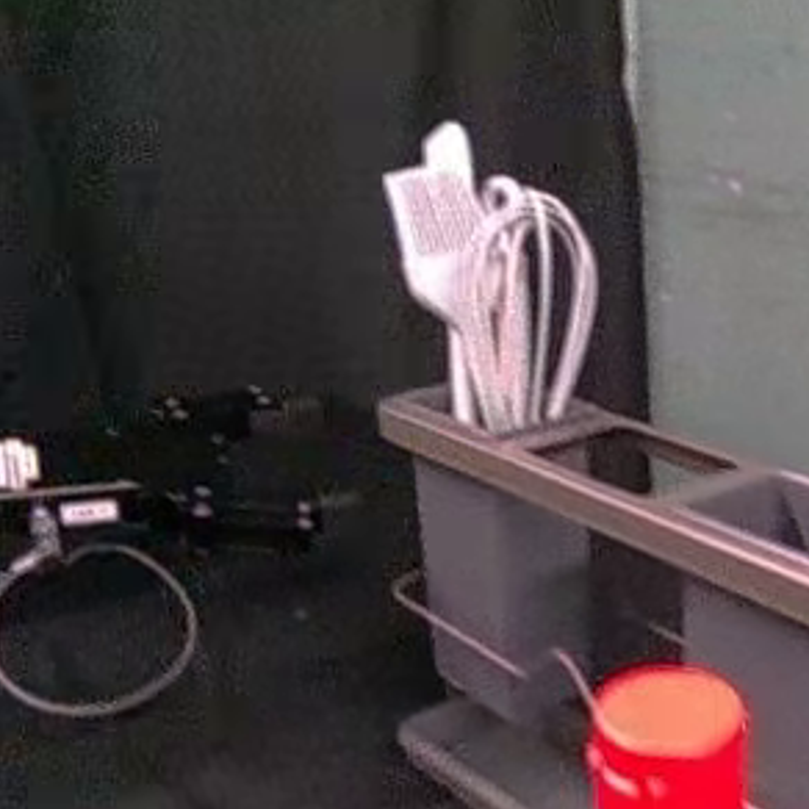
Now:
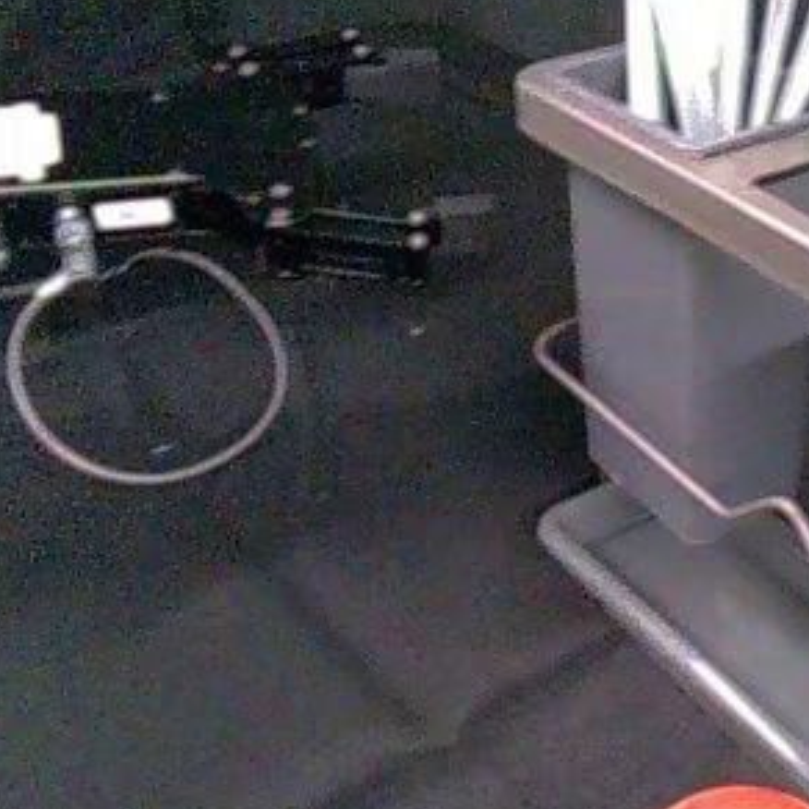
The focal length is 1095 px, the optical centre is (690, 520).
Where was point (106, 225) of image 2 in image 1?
[68, 521]
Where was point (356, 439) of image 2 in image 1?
[252, 687]
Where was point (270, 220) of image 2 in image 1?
[194, 510]
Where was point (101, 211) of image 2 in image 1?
[65, 510]
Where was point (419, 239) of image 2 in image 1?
[306, 522]
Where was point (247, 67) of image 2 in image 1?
[178, 413]
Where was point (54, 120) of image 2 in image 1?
[34, 449]
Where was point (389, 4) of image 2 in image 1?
[276, 380]
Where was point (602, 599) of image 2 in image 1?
[446, 778]
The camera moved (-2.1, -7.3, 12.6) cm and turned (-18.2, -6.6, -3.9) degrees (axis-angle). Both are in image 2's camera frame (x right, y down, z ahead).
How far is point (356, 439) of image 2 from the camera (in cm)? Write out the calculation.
Match in image 1: (252, 687)
Lens distortion: small
Without the rotation = (252, 687) rotated by (18.2, 6.6, 3.9) degrees = (393, 311)
Shift in y = 311 - 439 = -128 px
Pixels from centre = 311 - 520 = -209 px
Depth = (focal length * move down - pixels from centre * move ahead) / shift = (1095 * (-7.3) - (-209) * 12.6) / (-128) = (-7993.5 - (-2633.4)) / (-128) = -5360.1 / (-128) = 41.9 cm
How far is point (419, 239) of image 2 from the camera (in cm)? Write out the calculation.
Match in image 1: (306, 522)
Lens distortion: small
Without the rotation = (306, 522) rotated by (18.2, 6.6, 3.9) degrees = (440, 145)
Shift in y = 145 - 239 = -94 px
Pixels from centre = 145 - 520 = -375 px
Depth = (focal length * move down - pixels from centre * move ahead) / shift = (1095 * (-7.3) - (-375) * 12.6) / (-94) = (-7993.5 - (-4725)) / (-94) = -3268.5 / (-94) = 34.8 cm
